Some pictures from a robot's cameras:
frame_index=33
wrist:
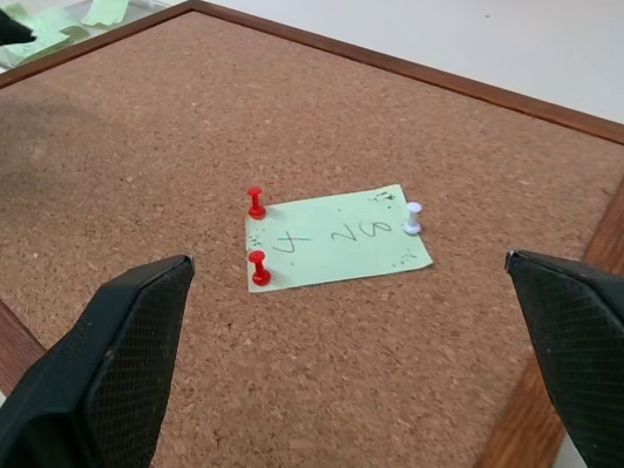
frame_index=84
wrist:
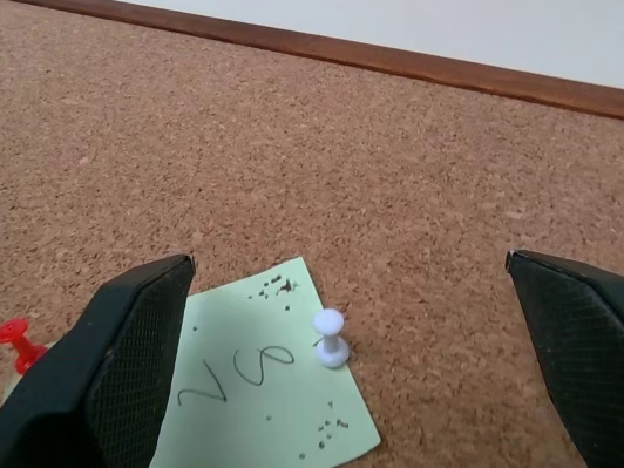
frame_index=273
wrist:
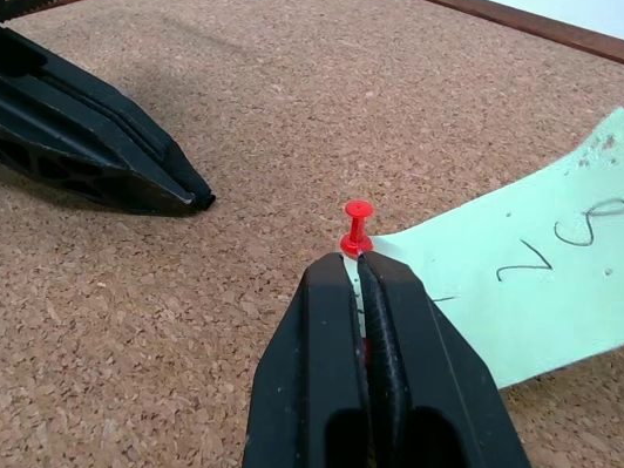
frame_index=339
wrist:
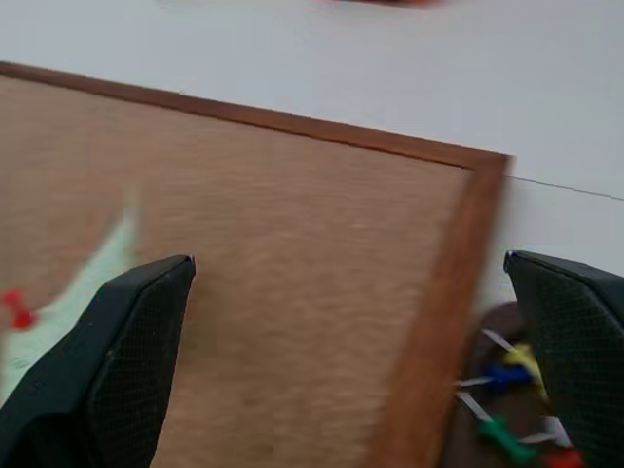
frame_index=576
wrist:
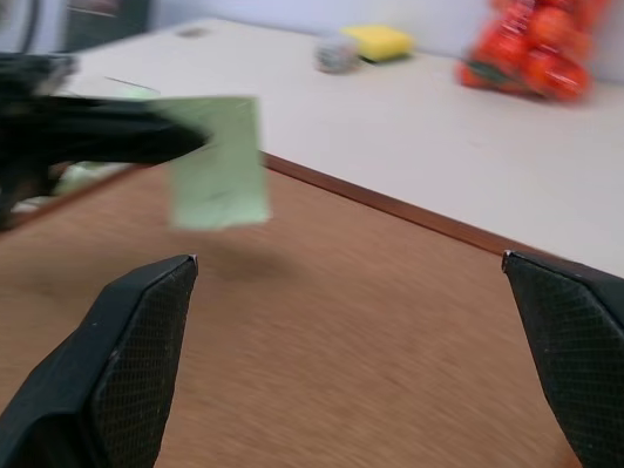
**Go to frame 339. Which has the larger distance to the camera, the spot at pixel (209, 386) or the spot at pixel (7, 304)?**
The spot at pixel (7, 304)

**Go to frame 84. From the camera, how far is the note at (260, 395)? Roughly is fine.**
10 cm

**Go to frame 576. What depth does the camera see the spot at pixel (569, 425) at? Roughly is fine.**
8 cm

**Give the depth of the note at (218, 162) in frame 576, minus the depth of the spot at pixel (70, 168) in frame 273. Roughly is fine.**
13 cm

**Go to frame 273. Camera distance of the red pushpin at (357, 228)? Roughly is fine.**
11 cm

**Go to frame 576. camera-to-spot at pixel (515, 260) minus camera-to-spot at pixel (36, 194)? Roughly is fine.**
-14 cm

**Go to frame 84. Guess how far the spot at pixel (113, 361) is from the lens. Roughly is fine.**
6 cm

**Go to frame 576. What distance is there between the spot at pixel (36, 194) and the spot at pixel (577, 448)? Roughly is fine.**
25 cm

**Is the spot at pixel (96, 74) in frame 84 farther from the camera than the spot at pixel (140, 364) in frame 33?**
Yes

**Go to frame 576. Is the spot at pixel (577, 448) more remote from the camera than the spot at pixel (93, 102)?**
No

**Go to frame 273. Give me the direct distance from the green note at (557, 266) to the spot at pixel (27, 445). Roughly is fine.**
11 cm

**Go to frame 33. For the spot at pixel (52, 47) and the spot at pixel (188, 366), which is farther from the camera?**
The spot at pixel (52, 47)

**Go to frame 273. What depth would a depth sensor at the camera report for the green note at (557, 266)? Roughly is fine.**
9 cm

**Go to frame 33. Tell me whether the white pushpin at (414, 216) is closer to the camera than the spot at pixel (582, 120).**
Yes

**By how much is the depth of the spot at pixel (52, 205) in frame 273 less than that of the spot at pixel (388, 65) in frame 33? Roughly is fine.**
18 cm

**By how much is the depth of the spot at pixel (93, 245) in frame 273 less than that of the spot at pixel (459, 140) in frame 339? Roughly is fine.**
15 cm

